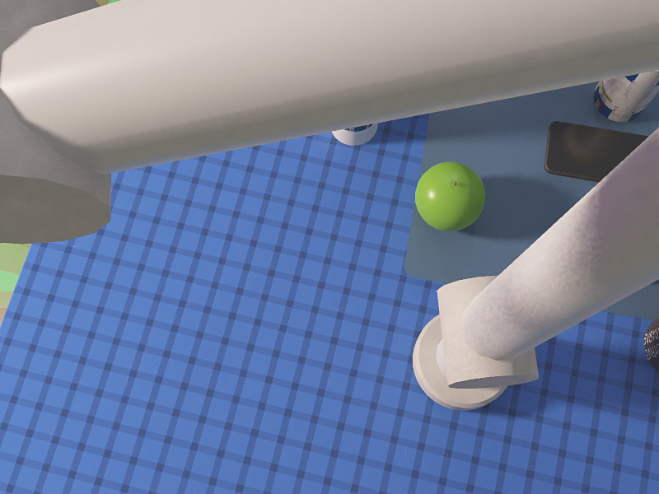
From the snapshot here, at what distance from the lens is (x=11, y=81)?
30.2cm

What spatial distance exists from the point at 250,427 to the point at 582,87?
592 millimetres

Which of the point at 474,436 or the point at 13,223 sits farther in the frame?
the point at 474,436

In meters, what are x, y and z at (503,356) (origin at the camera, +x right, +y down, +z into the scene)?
(0.150, 0.094, 0.680)

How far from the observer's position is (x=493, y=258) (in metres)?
0.944

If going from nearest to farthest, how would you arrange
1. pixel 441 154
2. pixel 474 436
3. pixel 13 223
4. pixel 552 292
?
pixel 13 223
pixel 552 292
pixel 474 436
pixel 441 154

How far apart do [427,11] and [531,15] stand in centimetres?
3.0

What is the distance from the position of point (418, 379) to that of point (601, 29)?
2.301 ft

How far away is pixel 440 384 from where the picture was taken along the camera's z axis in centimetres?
86.7

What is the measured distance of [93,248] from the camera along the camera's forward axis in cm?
95.3

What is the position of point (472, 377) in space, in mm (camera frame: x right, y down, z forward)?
(127, 116, 705)

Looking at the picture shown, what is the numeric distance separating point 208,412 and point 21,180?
2.065 feet

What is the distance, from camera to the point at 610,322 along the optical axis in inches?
36.27

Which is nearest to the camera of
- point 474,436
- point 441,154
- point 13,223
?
point 13,223

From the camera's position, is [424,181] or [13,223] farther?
[424,181]

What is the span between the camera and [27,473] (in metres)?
0.876

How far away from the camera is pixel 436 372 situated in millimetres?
871

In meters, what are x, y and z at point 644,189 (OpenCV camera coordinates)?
(0.152, -0.028, 0.382)

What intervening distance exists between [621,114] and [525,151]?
12.3cm

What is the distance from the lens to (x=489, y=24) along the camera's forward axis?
0.228 meters

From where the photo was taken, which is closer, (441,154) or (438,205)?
(438,205)

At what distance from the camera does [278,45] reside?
10.02 inches

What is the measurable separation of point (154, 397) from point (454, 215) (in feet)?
1.305
